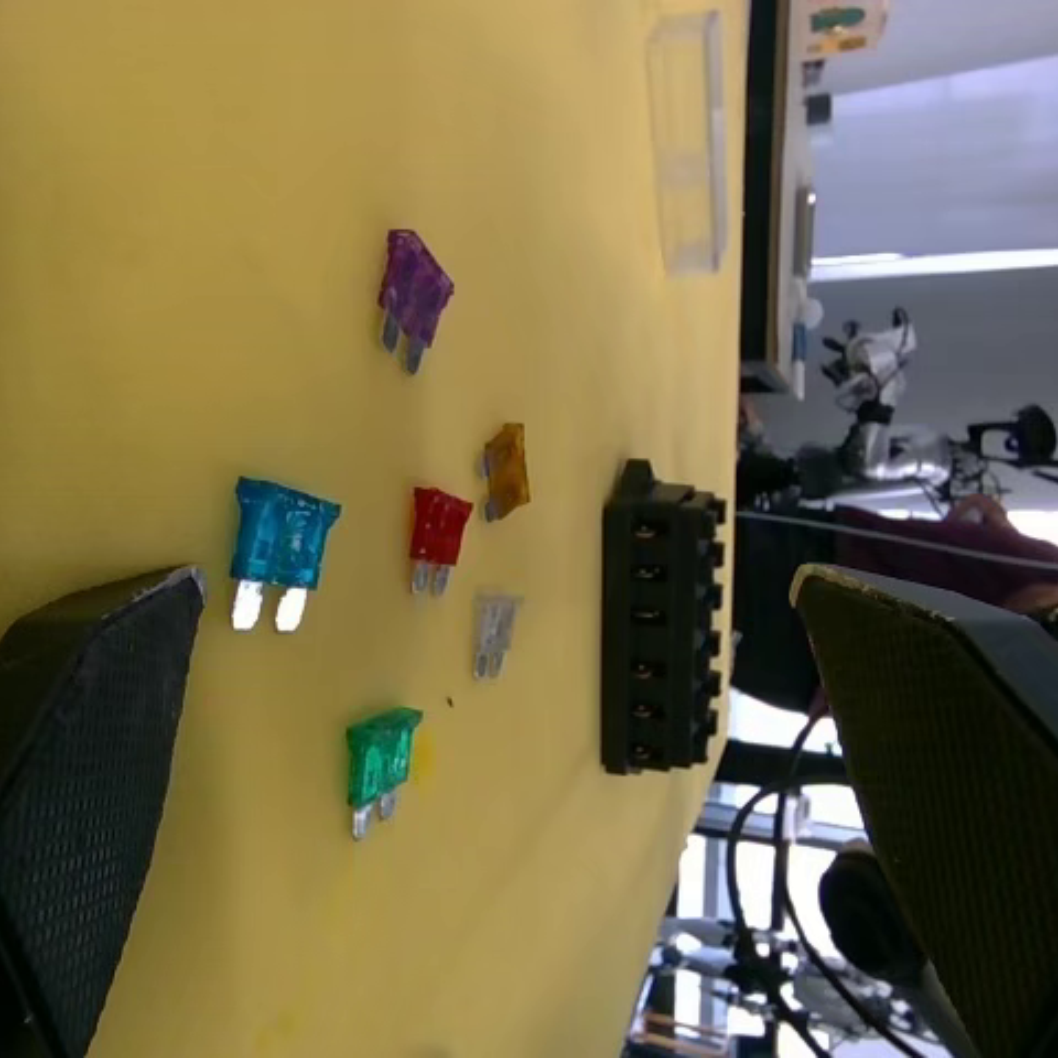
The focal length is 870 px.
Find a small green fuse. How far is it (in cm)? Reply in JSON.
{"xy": [382, 739], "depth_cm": 14.6}
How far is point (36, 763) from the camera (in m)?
0.062
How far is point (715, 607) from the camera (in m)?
0.304
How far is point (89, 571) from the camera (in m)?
0.093
